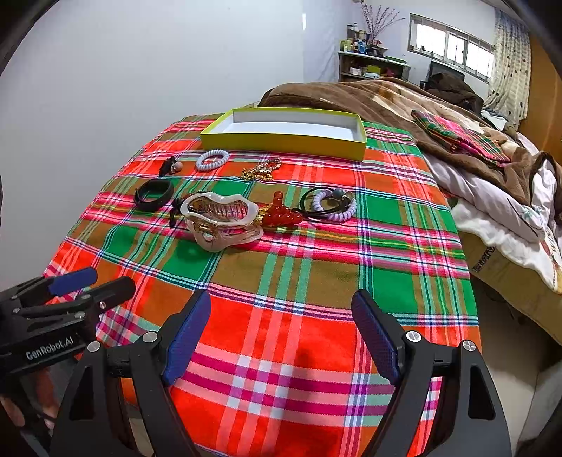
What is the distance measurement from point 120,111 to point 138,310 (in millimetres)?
930

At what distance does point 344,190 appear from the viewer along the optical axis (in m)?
0.241

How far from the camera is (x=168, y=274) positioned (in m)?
0.187

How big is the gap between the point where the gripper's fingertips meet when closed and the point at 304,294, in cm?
4.9

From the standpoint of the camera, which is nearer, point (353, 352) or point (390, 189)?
point (353, 352)

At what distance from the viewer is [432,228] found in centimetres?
21.2

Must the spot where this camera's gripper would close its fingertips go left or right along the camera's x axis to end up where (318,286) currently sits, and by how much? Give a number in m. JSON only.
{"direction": "right", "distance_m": 0.032}

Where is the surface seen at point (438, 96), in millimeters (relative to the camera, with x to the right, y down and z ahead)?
(1483, -1302, 1274)

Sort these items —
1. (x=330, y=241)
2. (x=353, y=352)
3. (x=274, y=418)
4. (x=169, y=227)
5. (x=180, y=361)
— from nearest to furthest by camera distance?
(x=180, y=361)
(x=274, y=418)
(x=353, y=352)
(x=330, y=241)
(x=169, y=227)

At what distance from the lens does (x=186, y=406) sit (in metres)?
0.111

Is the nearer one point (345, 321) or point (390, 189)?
point (345, 321)

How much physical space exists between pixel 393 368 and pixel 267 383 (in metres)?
0.100

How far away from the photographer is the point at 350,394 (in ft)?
0.383

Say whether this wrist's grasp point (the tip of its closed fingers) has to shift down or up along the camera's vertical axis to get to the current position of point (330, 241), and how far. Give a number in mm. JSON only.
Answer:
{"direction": "up", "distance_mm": 32}

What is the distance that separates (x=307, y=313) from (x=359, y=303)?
0.219 ft

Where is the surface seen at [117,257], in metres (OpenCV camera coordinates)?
(-0.190, 0.024, 0.202)

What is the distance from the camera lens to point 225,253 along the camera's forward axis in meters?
0.202

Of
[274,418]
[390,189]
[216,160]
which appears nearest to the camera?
[274,418]

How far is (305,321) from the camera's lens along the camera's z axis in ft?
0.517

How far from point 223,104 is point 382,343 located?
1320 mm

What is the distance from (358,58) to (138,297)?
8.633 ft

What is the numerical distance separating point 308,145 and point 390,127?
0.268 meters

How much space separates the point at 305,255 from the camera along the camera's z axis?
0.198 meters

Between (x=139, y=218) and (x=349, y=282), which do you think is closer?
(x=349, y=282)

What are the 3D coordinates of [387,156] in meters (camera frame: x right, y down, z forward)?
(0.183, -0.134, 0.315)

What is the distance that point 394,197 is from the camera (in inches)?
9.72

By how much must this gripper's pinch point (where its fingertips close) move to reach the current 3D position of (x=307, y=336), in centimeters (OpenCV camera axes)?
(2.0, 3.9, 2.0)
